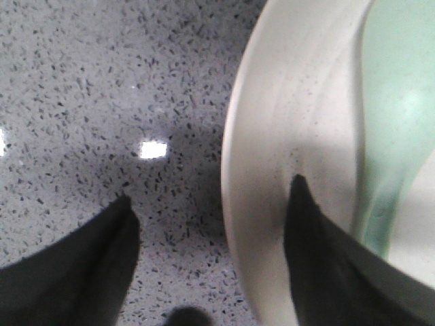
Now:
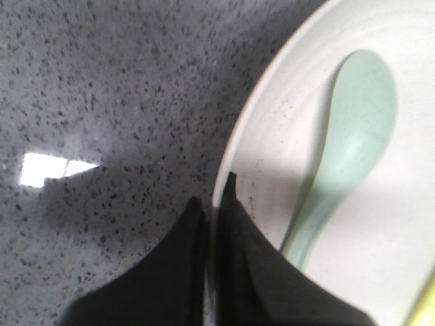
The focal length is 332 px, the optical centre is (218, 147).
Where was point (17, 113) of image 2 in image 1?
[22, 109]
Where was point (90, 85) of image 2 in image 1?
[82, 69]
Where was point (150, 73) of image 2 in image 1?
[141, 45]
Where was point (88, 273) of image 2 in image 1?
hidden
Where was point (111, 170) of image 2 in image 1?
[118, 156]
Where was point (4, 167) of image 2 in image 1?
[21, 163]
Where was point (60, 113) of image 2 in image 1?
[59, 103]
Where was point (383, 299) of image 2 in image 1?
out of view
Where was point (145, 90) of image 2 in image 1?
[139, 65]
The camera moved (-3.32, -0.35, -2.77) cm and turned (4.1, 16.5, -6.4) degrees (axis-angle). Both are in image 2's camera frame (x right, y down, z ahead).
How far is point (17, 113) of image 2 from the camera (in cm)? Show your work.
Match in image 1: (22, 109)
Lens distortion: small
Without the rotation = (22, 109) rotated by (-4.1, -16.5, 6.4) degrees = (-129, 93)
Disparity in x = -129 - 17 = -146 px
Pixels from centre = -129 - 218 = -347 px
Depth = (focal length · move right - pixels from centre · move ahead) / disparity = (332 · (-3.32) - (-347) · (-2.77)) / (-146) = (-1102.24 - 961.19) / (-146) = -2063.43 / (-146) = 14.1 cm
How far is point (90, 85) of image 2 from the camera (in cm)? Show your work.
Match in image 1: (82, 69)
Lens distortion: small
Without the rotation = (82, 69) rotated by (-4.1, -16.5, 6.4) degrees = (-34, 59)
Disparity in x = -34 - 90 = -124 px
Pixels from centre = -34 - 218 = -252 px
Depth = (focal length · move right - pixels from centre · move ahead) / disparity = (332 · (-3.32) - (-252) · (-2.77)) / (-124) = (-1102.24 - 698.04) / (-124) = -1800.28 / (-124) = 14.5 cm
